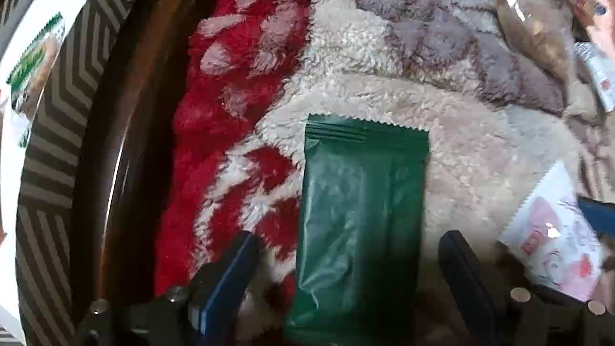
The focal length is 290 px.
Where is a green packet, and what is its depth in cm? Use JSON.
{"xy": [361, 234], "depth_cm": 10.9}
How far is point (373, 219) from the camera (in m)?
0.111
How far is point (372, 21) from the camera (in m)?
0.143
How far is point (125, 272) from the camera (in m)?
0.100
